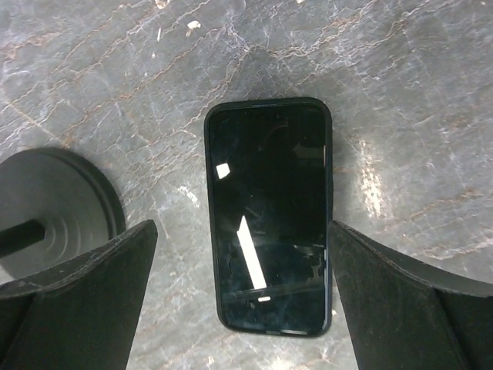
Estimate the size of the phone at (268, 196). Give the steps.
Physical size ≈ 14.9 cm
Endpoints: (267, 100), (270, 334)
Apparent size = sqrt((270 - 267)^2 + (334 - 100)^2) = 234 px
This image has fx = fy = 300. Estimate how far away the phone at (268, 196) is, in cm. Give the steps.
Distance = focal length * physical size / apparent size = 300 * 14.9 / 234 = 19.1 cm
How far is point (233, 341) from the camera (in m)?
0.22
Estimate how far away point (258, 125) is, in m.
0.18
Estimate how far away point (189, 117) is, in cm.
19.4
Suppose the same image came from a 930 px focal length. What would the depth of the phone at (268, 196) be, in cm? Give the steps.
Distance = focal length * physical size / apparent size = 930 * 14.9 / 234 = 59.2 cm
